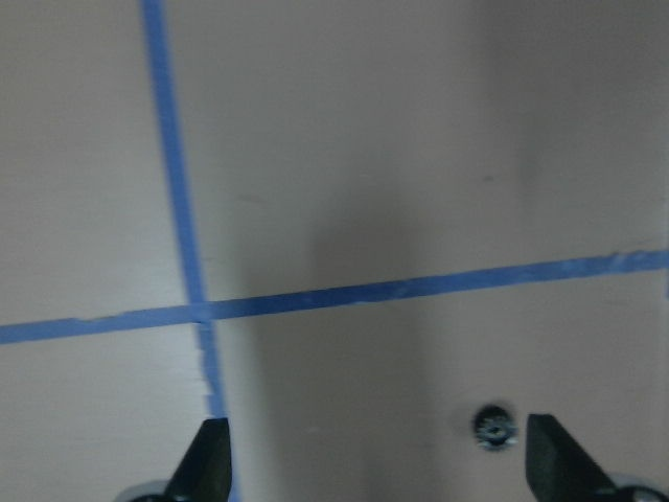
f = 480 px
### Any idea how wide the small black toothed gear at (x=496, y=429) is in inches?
0.9 inches

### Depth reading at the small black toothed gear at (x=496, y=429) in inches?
10.4 inches

